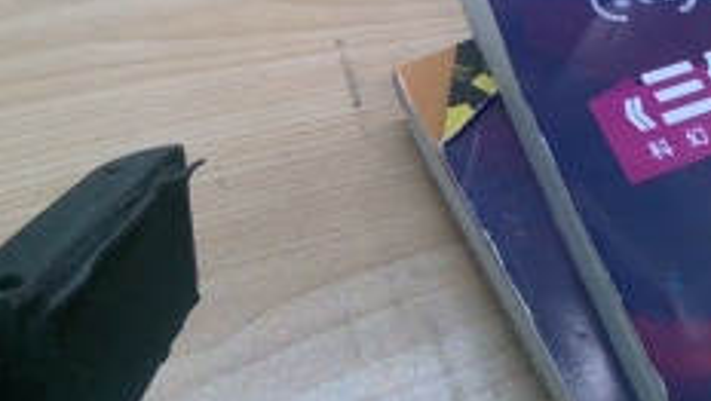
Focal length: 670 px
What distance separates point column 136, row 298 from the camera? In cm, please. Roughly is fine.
8 centimetres from the camera.
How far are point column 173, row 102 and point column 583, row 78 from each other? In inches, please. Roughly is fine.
5 inches or so.
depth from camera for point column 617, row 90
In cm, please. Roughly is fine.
I'd say 15 centimetres.
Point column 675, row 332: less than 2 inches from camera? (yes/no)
No
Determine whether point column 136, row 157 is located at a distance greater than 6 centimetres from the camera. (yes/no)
Yes
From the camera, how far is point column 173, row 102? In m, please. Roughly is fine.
It's about 0.20 metres away.
